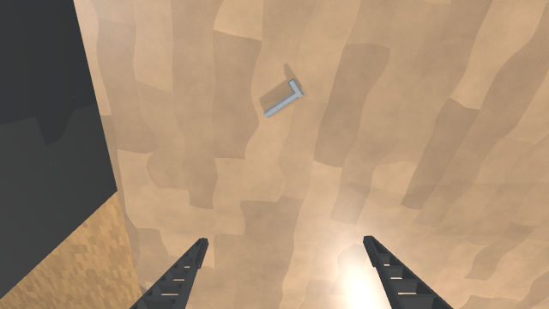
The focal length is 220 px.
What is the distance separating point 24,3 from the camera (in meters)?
0.44

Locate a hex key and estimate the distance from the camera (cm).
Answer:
[286,99], 20.6 cm

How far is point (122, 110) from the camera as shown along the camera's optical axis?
0.728 feet

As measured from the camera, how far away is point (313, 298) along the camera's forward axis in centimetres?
35.5

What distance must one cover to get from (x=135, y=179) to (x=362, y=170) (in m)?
0.26

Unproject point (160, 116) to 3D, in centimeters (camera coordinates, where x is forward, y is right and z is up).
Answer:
(22.4, -11.3, 3.8)

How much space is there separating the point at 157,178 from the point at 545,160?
1.370 ft

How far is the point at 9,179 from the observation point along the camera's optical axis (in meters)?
0.45

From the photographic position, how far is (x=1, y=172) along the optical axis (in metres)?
0.43

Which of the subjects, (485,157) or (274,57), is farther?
(485,157)

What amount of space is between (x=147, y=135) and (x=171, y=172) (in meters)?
0.05

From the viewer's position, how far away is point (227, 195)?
0.874 ft

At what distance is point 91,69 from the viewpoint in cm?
20.5

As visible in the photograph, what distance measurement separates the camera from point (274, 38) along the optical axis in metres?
0.19

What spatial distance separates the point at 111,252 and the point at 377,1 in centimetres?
163.2

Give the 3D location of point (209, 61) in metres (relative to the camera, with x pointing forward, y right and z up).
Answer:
(0.199, -0.057, 0.082)

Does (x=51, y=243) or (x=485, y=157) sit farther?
(x=51, y=243)

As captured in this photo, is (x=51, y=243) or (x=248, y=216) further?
(x=51, y=243)
